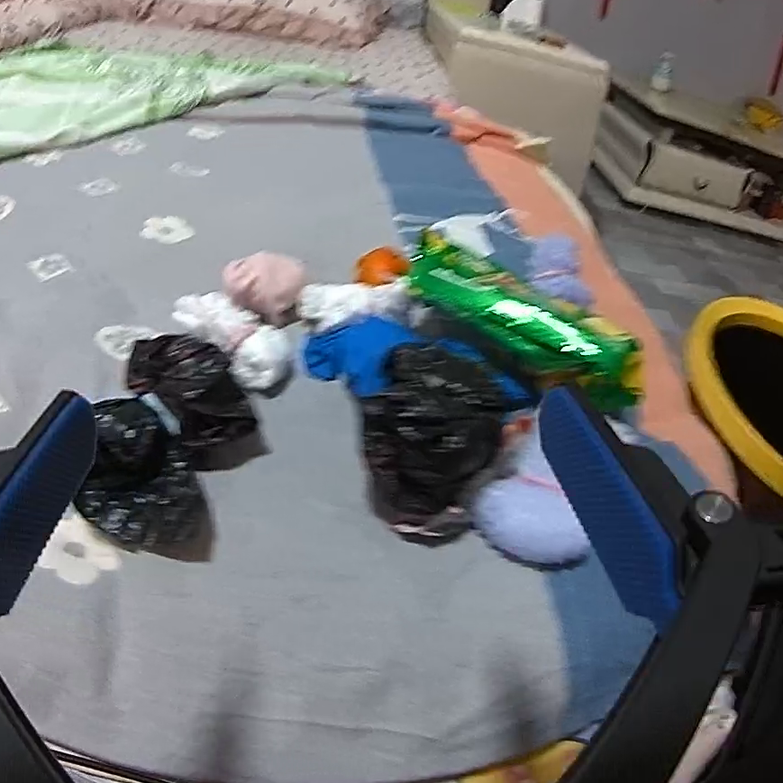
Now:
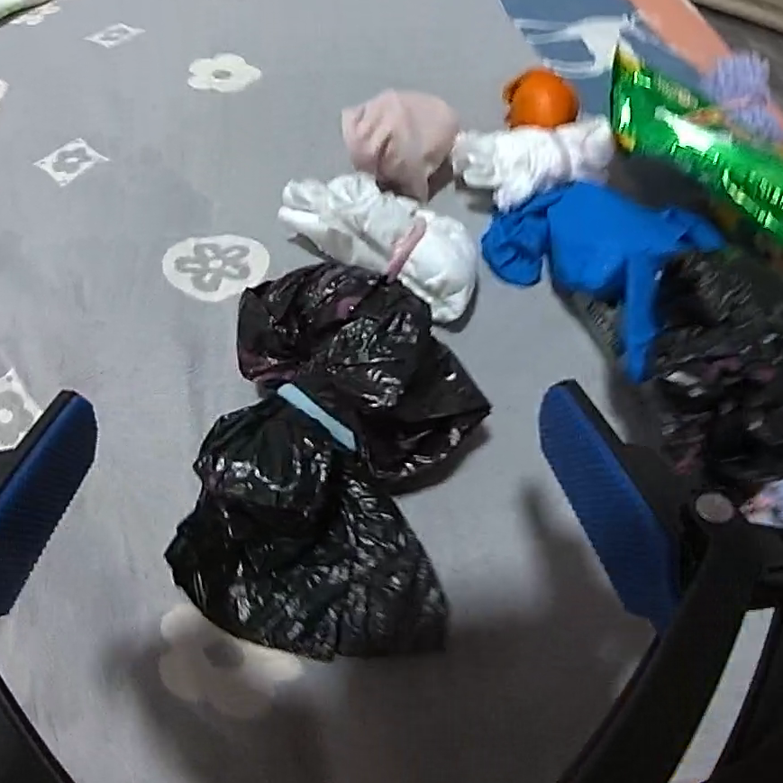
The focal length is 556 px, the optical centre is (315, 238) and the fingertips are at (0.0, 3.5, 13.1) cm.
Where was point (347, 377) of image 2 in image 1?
[177, 384]
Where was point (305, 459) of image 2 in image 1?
[144, 424]
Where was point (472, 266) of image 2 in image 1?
[283, 358]
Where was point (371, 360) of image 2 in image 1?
[192, 378]
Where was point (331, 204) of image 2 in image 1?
[201, 307]
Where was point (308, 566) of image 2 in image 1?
[136, 492]
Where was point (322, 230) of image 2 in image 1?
[194, 324]
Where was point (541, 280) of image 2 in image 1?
[338, 378]
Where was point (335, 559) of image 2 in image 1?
[152, 490]
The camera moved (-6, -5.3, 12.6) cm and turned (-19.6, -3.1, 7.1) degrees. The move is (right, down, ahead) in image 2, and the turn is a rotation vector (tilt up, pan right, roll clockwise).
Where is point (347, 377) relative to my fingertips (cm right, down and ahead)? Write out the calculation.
Same point in image 1: (177, 384)
Lens distortion: small
With the camera's turn undone = (177, 384) rotated by (19.6, 3.1, -7.1) degrees = (219, 204)
Parallax in y = 204 − 377 = -173 px
Pixels from centre = 204 − 238 = -34 px
Depth = (focal length × move down − pixels from centre × move ahead) / parallax = (556 × (-5.3) − (-34) × 12.6) / (-173) = (-2946.8 − (-428.4)) / (-173) = -2518.4 / (-173) = 14.6 cm
Right of the camera = (x − centre x) × depth / focal length = (347 − 315) × 14.6 / 556 = 0.8 cm
Down from the camera = (y − centre y) × depth / focal length = (377 − 238) × 14.6 / 556 = 3.6 cm
Offset = (right, down, depth) − fingertips = (0.8, 3.6, 14.6) − (0.0, 3.5, 13.1) = (0.8, 0.1, 1.5) cm
Would the fingertips close on that exact spot? maybe
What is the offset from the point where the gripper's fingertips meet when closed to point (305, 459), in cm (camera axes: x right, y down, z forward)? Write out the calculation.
Same point in image 1: (144, 424)
Lens distortion: large, but it mostly cancels out here
With the camera's turn undone = (144, 424) rotated by (19.6, 3.1, -7.1) degrees = (196, 243)
Parallax in y = 243 − 459 = -216 px
Pixels from centre = 243 − 238 = 5 px
Depth = (focal length × move down − pixels from centre × move ahead) / parallax = (556 × (-5.3) − 5 × 12.6) / (-216) = (-2946.8 − 63) / (-216) = -3009.8 / (-216) = 13.9 cm
Right of the camera ≈ -0.3 cm
Down from the camera ≈ 5.8 cm
Offset = (right, down, depth) − fingertips = (-0.3, 5.8, 13.9) − (0.0, 3.5, 13.1) = (-0.3, 2.3, 0.8) cm
Would the fingertips close on that exact spot? no
